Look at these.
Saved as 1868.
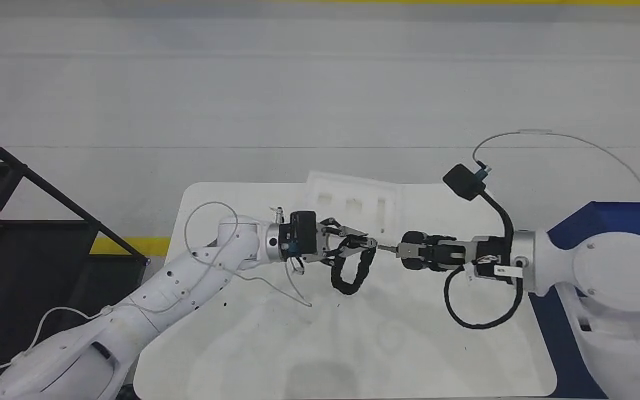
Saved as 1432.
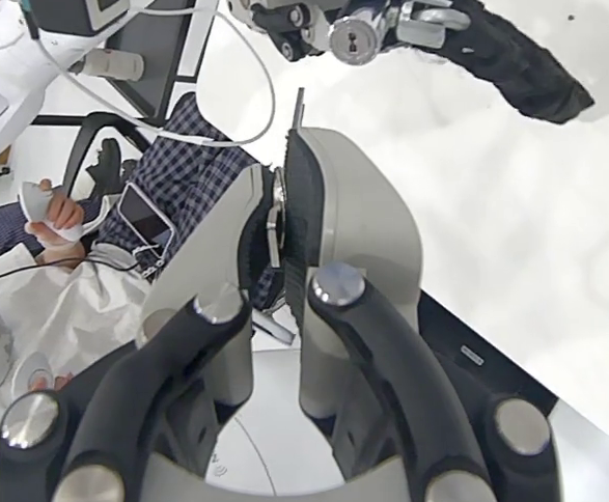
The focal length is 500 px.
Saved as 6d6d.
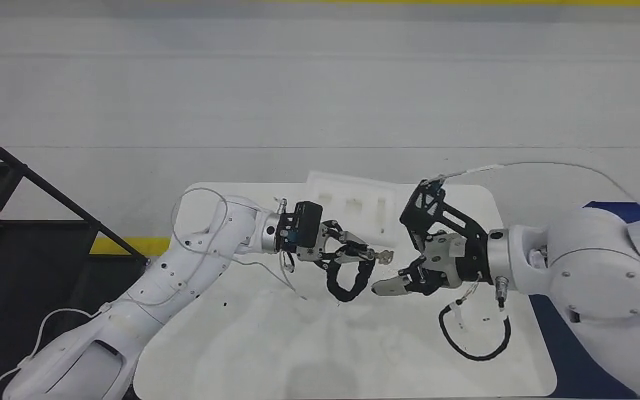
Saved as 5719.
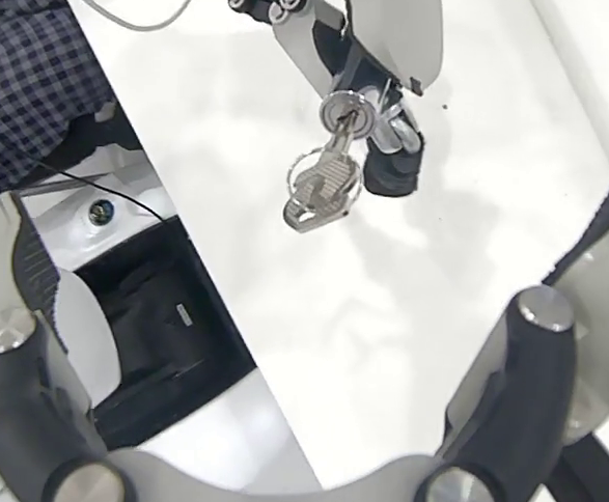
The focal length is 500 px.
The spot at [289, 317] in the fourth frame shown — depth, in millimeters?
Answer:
The distance from the camera to the spot at [289, 317] in the fourth frame shown is 518 mm.
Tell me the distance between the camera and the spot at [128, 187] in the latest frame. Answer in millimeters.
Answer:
In camera coordinates, the spot at [128, 187] in the latest frame has a depth of 833 mm.
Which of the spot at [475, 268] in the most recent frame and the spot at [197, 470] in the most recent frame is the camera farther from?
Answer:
Measured from the camera, the farther of the spot at [475, 268] in the most recent frame and the spot at [197, 470] in the most recent frame is the spot at [197, 470] in the most recent frame.
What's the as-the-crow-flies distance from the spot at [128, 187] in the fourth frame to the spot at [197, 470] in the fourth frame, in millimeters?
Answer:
The distance from the spot at [128, 187] in the fourth frame to the spot at [197, 470] in the fourth frame is 472 mm.
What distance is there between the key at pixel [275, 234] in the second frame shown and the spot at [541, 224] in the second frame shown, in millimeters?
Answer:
The Euclidean distance from the key at pixel [275, 234] in the second frame shown to the spot at [541, 224] in the second frame shown measures 395 mm.
